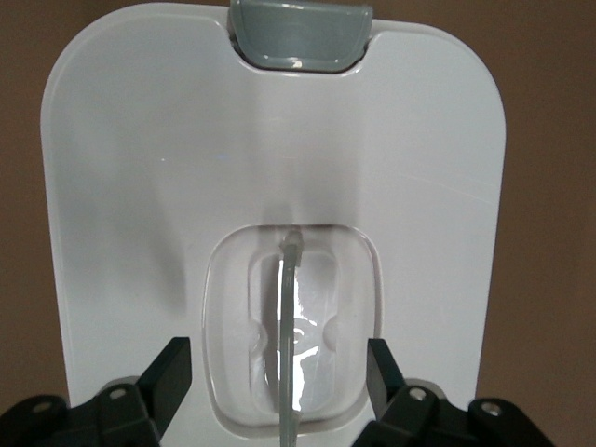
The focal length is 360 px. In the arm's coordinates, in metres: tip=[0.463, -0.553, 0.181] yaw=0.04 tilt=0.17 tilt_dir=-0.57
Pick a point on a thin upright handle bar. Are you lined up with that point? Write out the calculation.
Thin upright handle bar: at (289, 334)
Where the gripper would land: (273, 329)
Gap right in the picture ≈ 0.009 m
Gap up in the picture ≈ -0.004 m
Picture right, in the arm's axes = (cos(yaw), sin(yaw)) = (cos(0.04), sin(0.04)) = (0.999, 0.040)
Picture up, in the arm's axes = (-sin(yaw), cos(yaw)) = (-0.040, 0.999)
Move = gap right × picture right + gap up × picture up = 0.009 × (0.999, 0.040) + (-0.004) × (-0.040, 0.999) = (0.009, -0.004) m
New position = tip + move = (0.463, -0.553) + (0.009, -0.004) = (0.472, -0.557) m
Distance to move = √(0.009² + (-0.004)²) = 0.010 m
Lined up (within 0.02 m)? 0.010 < 0.02, so yes
